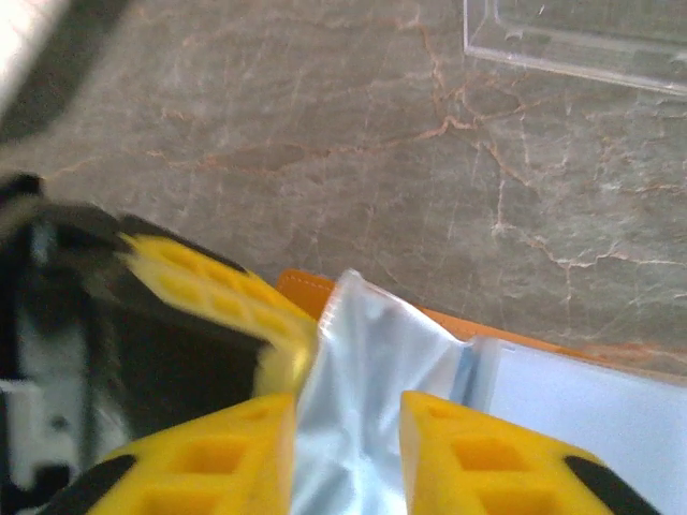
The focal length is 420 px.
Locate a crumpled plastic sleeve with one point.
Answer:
(376, 354)

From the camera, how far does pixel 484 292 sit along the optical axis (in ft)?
0.481

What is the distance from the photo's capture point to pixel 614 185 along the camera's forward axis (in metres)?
0.145

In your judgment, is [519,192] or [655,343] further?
[519,192]

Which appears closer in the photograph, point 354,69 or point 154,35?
point 354,69

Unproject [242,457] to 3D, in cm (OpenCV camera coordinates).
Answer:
(-1.6, 3.1, 6.4)

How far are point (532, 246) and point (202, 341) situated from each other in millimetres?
115

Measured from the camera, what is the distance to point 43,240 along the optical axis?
91 mm

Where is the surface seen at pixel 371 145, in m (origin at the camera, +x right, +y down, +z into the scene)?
(0.011, -0.049, 0.187)

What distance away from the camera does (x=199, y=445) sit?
0.070 metres

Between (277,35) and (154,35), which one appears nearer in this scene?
(277,35)

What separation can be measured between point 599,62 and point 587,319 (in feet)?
0.338

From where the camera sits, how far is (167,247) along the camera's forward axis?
4.39 inches

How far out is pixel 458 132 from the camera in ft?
0.572

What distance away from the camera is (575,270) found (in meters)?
0.139

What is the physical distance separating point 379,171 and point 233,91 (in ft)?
0.362

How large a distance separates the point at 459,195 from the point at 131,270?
0.120 meters

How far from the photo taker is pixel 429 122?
18.1 cm
